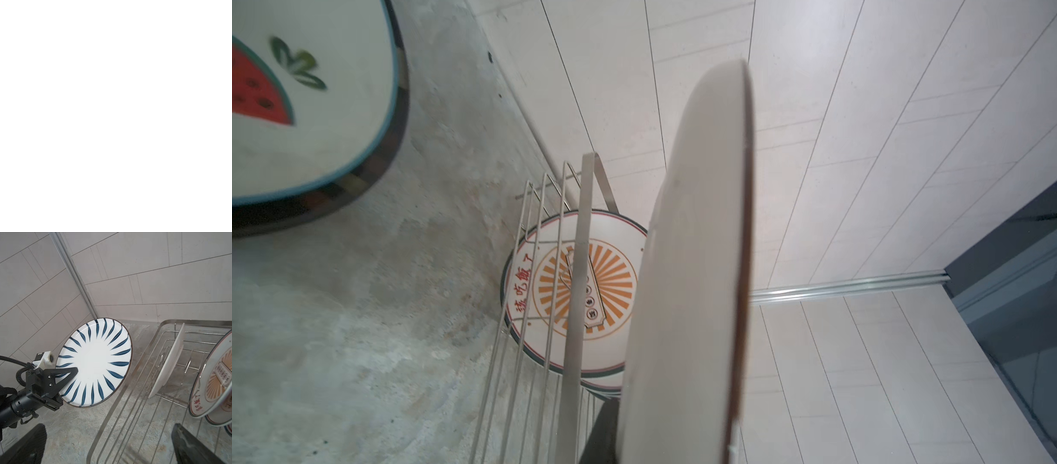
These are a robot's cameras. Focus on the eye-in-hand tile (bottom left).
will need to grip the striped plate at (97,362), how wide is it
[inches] 8.1
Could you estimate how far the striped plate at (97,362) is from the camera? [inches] 12.0
